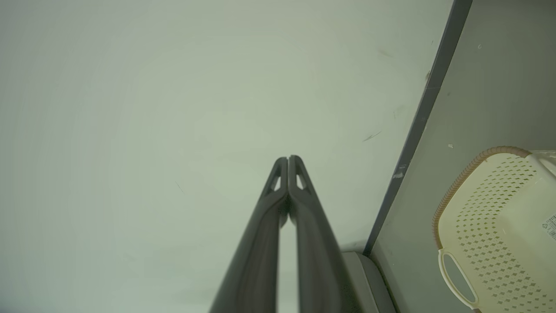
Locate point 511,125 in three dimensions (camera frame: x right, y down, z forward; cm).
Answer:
(42.1, -5.3, 36.5)

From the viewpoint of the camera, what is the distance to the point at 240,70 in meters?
0.457

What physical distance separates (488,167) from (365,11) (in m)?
0.376

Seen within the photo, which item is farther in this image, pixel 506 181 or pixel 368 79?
pixel 368 79

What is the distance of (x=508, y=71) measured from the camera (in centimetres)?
35.5

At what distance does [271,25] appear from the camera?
0.425 metres

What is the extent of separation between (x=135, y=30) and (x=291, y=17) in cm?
30.0

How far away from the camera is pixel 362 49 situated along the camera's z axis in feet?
1.570

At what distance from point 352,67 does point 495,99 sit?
0.280 m

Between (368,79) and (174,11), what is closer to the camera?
(174,11)

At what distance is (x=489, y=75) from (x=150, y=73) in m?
0.665

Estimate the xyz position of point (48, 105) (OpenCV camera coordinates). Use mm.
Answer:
(-477, -102, 419)

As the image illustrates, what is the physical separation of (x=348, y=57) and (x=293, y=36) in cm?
13.5

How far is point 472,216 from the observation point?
1.390ft

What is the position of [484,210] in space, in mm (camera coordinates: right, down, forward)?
(427, 116, 424)

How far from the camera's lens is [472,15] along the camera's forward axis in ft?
1.318

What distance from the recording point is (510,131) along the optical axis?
36.7 centimetres

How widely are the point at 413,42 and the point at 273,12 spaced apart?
1.097ft

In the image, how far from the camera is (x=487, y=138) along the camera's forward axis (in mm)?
413

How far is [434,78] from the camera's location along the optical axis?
52.7 cm
